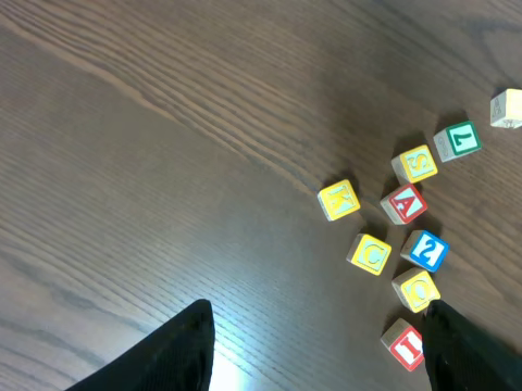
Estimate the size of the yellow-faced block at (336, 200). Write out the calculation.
Physical size ≈ 3.3 cm
Edge pixels: (321, 207), (354, 193)
Size in pixels = √((354 - 321)² + (207 - 193)²) = 36 px
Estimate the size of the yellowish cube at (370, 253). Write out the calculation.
Physical size ≈ 3.4 cm
Edge pixels: (352, 245), (385, 261)
Size in pixels = √((385 - 352)² + (261 - 245)²) = 37 px
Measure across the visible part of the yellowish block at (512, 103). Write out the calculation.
Physical size ≈ 3.8 cm
Edge pixels: (512, 89), (512, 127)
Size in pixels = 127 - 89 = 38 px
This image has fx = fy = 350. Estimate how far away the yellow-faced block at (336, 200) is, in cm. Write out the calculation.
Distance = focal length · physical size / size in pixels = 350 · 3.3 / 36 = 32.1 cm
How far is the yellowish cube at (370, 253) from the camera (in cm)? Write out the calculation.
Distance = focal length · physical size / size in pixels = 350 · 3.4 / 37 = 32.2 cm
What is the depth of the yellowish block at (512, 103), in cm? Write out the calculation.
Distance = focal length · physical size / size in pixels = 350 · 3.8 / 38 = 35.0 cm
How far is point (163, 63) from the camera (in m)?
0.36
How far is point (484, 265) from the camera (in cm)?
36.5
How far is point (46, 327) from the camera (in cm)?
32.7
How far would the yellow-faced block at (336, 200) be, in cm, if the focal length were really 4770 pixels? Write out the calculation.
Distance = focal length · physical size / size in pixels = 4770 · 3.3 / 36 = 437.2 cm
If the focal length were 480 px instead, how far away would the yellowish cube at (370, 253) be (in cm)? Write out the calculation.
Distance = focal length · physical size / size in pixels = 480 · 3.4 / 37 = 44.1 cm
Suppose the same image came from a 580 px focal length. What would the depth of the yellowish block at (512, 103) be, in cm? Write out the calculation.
Distance = focal length · physical size / size in pixels = 580 · 3.8 / 38 = 58.0 cm
